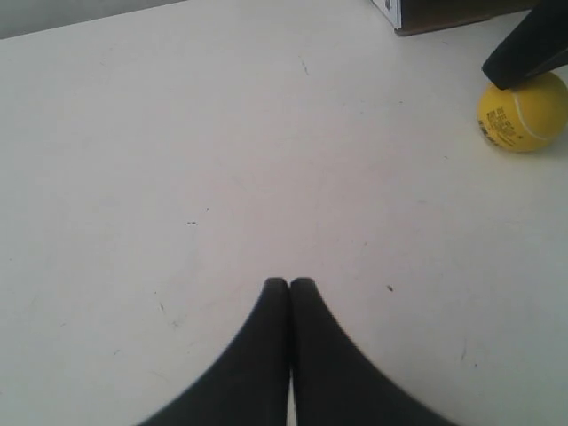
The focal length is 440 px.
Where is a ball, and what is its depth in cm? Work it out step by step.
Location: (522, 112)
Opposite edges: (519, 86), (531, 151)
Size in the image = sqrt((531 - 519)^2 + (151 - 86)^2) = 66 px
Actual size ≈ 4.5 cm
Depth = focal length * actual size / size in the image = 440 * 4.5 / 66 = 30.0 cm
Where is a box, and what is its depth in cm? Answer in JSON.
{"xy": [443, 13], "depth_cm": 44.8}
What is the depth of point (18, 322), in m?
0.257
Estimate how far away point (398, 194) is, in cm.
29.3
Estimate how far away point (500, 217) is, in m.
0.269
